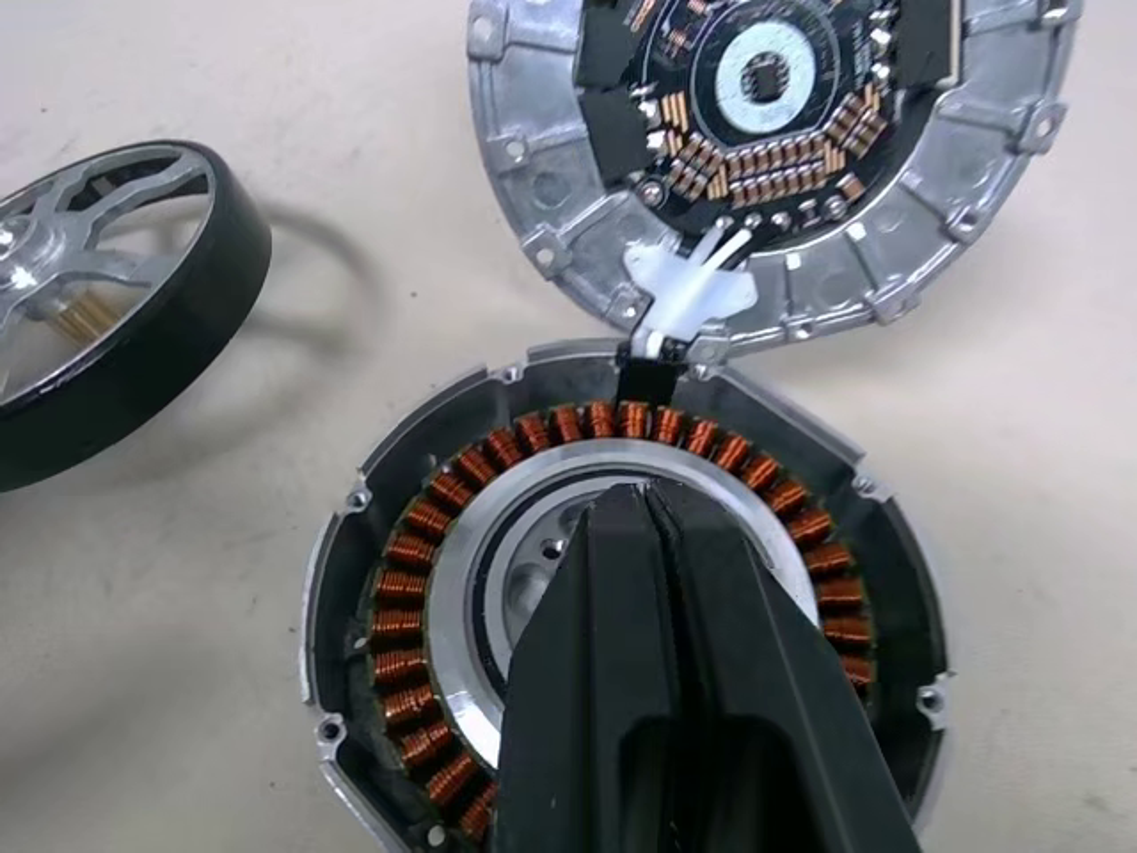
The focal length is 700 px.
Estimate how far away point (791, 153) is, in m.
0.113
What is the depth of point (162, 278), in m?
0.116
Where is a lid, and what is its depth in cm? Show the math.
Position in the image: (739, 176)
Edges: (492, 181), (1015, 181)
Size in the image = 1015 − 492 = 523 px
True size ≈ 8.4 cm
Depth = focal length × true size / size in the image = 700 × 8.4 / 523 = 11.2 cm
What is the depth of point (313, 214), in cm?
17.5
